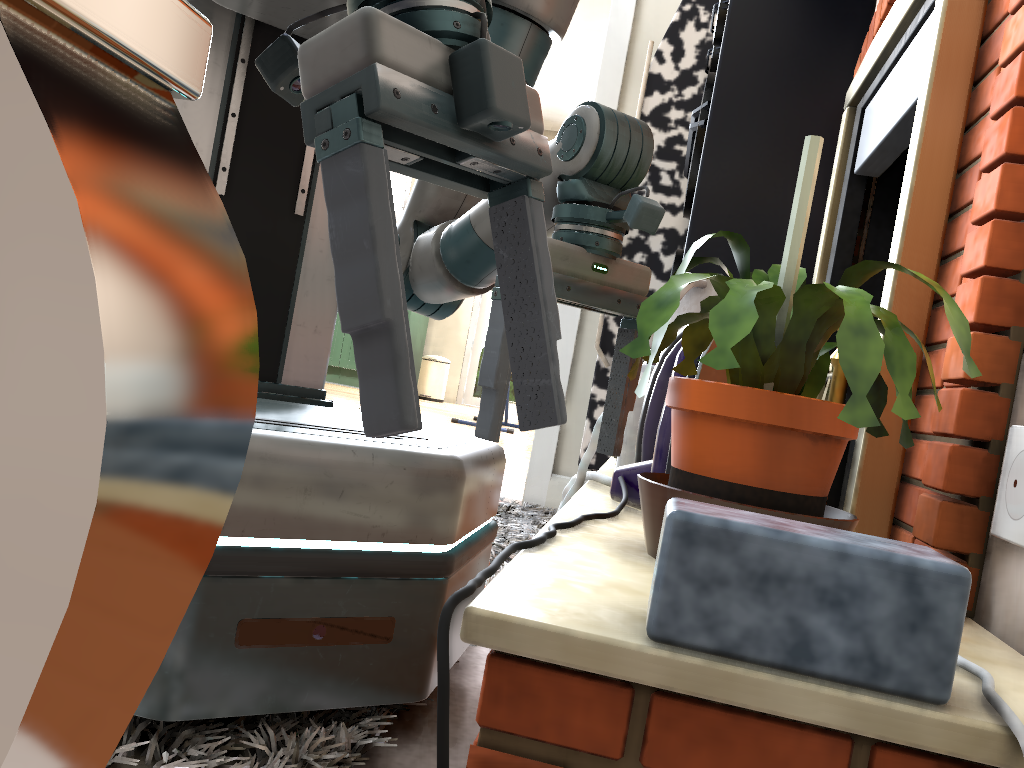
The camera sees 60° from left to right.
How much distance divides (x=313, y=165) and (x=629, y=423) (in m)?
0.506

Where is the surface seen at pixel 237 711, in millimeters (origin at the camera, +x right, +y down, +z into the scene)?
(-216, 258, 704)

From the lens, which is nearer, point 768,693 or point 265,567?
point 768,693

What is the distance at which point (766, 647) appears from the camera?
447mm

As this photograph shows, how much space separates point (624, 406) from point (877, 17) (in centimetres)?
96.9

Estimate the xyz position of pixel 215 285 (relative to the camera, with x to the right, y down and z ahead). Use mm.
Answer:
(-55, -18, 164)

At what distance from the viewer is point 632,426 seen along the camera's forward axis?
116.2 centimetres

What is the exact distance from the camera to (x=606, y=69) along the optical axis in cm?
234.3

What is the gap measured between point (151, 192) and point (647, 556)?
61.0 centimetres

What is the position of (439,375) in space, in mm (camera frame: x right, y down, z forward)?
(-616, -72, 7592)

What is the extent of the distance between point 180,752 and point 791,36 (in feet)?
5.020

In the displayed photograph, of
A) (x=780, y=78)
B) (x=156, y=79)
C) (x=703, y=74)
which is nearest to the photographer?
(x=156, y=79)

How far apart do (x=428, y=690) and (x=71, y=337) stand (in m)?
0.738

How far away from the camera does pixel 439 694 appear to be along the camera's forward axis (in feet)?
1.418

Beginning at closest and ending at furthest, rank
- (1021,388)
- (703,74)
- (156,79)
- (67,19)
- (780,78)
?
1. (67,19)
2. (156,79)
3. (1021,388)
4. (780,78)
5. (703,74)

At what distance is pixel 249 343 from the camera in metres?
0.177

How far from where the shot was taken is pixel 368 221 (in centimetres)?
36.1

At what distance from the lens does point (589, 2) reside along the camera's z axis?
5.073 meters

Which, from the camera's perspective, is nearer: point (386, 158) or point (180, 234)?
point (180, 234)

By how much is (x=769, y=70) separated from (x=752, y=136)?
12.4 cm

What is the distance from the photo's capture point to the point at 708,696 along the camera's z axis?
446 mm

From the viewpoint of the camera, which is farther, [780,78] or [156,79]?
[780,78]

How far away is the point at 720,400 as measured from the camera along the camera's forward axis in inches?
26.19
